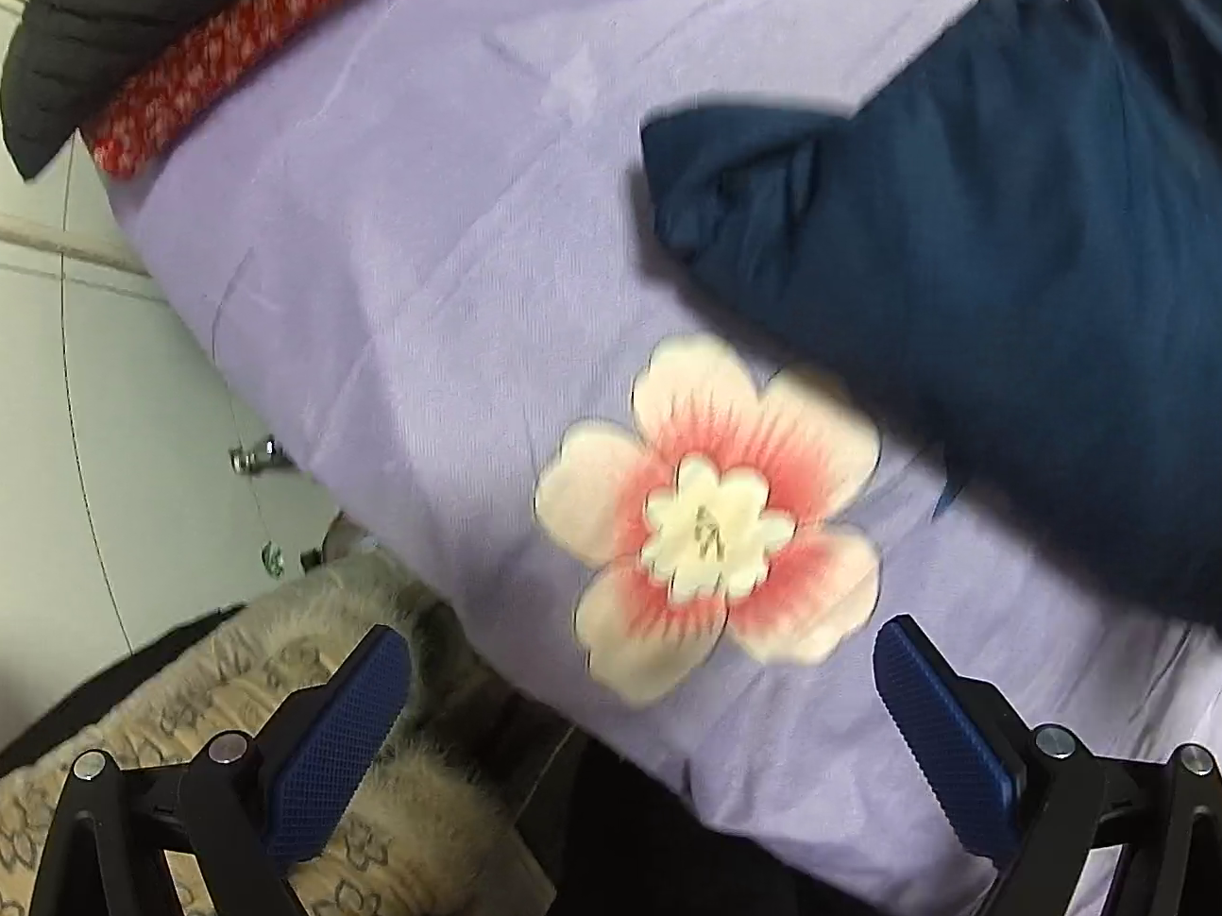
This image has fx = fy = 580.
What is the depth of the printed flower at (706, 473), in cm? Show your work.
True size ≈ 15.1 cm
Edge pixels: (674, 338), (750, 655)
Apparent size = √((750 − 674)² + (655 − 338)²) = 326 px
Depth = focal length × true size / apparent size = 580 × 15.1 / 326 = 26.9 cm
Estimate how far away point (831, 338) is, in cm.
23.3
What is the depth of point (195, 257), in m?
0.282
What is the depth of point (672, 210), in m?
0.223
